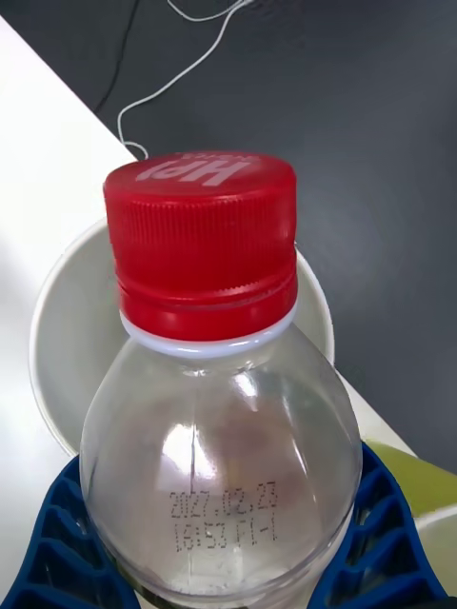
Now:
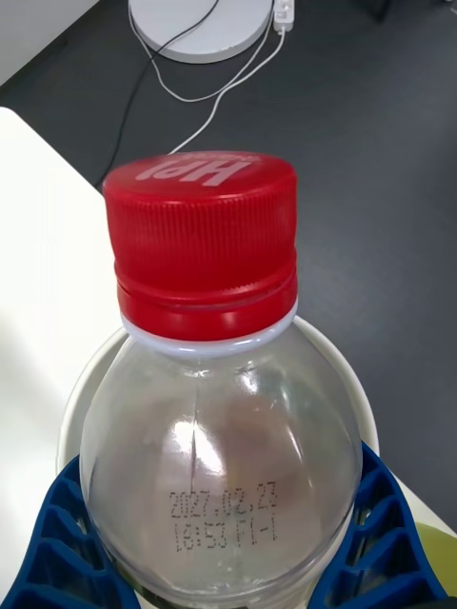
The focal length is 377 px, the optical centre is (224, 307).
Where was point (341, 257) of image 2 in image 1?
[344, 201]
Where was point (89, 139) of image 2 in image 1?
[87, 60]
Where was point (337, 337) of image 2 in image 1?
[333, 282]
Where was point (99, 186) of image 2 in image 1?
[99, 112]
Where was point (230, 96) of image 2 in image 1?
[240, 17]
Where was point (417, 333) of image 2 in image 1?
[413, 282]
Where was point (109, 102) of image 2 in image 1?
[109, 18]
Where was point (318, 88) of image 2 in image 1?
[336, 10]
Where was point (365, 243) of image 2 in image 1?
[370, 187]
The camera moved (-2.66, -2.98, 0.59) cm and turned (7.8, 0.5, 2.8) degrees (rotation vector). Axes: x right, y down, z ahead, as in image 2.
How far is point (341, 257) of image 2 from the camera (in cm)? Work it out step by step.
Match in image 1: (344, 201)
Lens distortion: small
With the camera's turn undone = (344, 201) rotated by (-7.8, -0.5, -2.8) degrees = (333, 249)
Parallax in x = 333 - 341 = -8 px, too small to triangulate
Estimated depth: about 129.8 cm
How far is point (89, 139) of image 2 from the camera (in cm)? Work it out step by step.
Match in image 1: (87, 60)
Lens distortion: too large to triangulate
Estimated depth: about 141.6 cm
